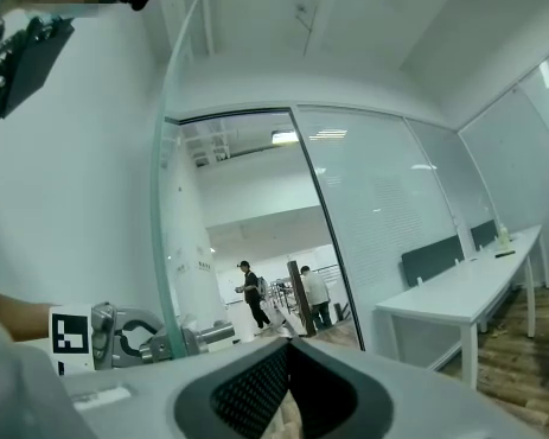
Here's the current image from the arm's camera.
What is the depth value of the surface at (417, 354)?
1) 756 millimeters
2) 1509 millimeters
Answer: 1)
Please tell me the depth of the surface at (346, 177) as seen from the camera.
1) 1174 millimeters
2) 562 millimeters
3) 2453 millimeters
4) 269 millimeters
Answer: 1)
What is the depth value of the surface at (321, 245)?
1) 1315 millimeters
2) 2124 millimeters
3) 3429 millimeters
Answer: 3)
whats closer to the camera the surface at (458, 237) or the surface at (222, 197)
1) the surface at (222, 197)
2) the surface at (458, 237)
Answer: 2)
